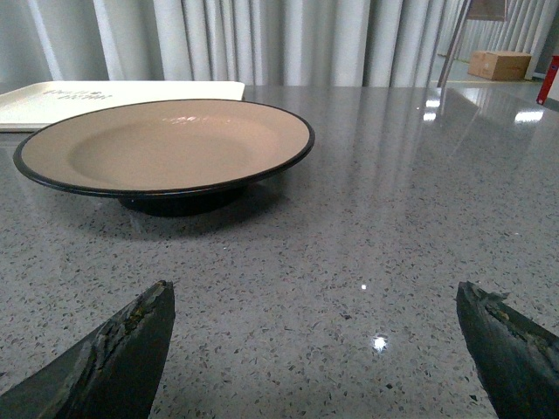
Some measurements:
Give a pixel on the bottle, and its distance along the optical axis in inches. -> Bottle not found.
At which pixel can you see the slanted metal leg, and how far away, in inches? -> 453,48, 29 inches
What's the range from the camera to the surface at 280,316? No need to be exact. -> 7 inches.
